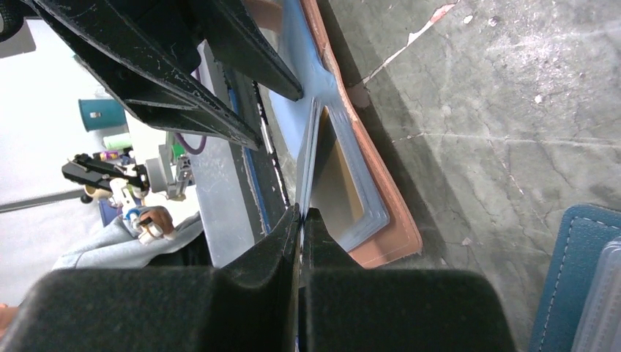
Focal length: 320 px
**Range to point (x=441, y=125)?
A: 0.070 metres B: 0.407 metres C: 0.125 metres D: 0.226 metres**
C

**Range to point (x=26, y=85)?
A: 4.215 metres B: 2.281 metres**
B

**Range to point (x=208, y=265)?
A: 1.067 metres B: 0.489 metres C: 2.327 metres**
A

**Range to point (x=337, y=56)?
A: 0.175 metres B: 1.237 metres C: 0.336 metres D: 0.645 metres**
A

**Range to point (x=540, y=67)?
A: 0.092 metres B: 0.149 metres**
A

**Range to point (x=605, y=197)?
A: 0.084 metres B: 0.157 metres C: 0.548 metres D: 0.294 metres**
A

